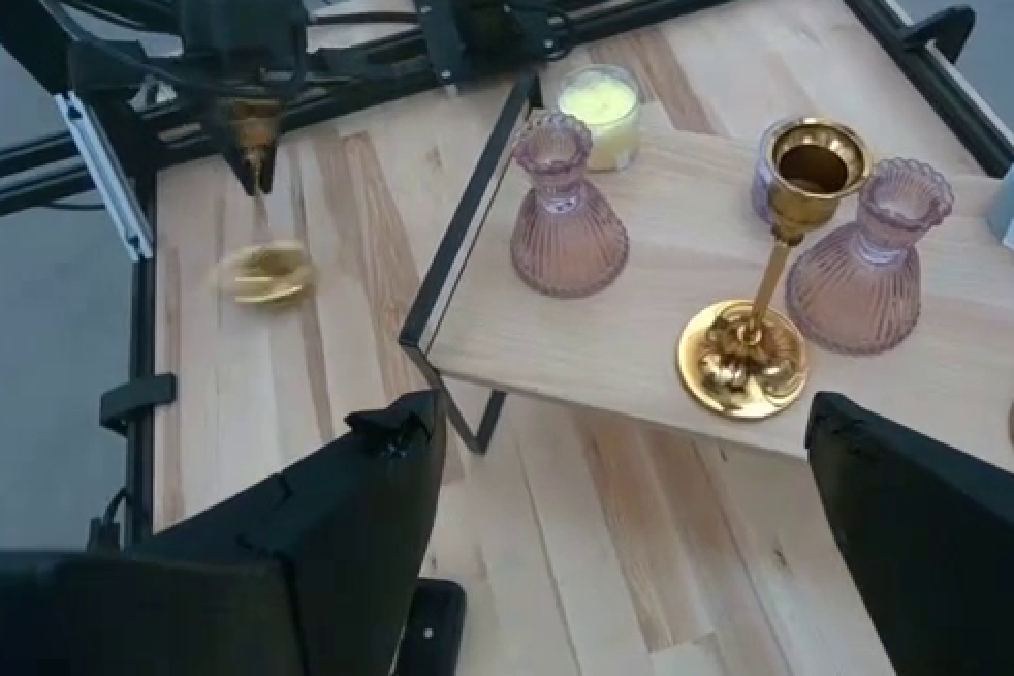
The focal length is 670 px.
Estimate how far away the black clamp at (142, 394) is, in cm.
51.4
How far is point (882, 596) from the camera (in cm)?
8.6
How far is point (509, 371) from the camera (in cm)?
36.2
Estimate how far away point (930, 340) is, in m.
0.35
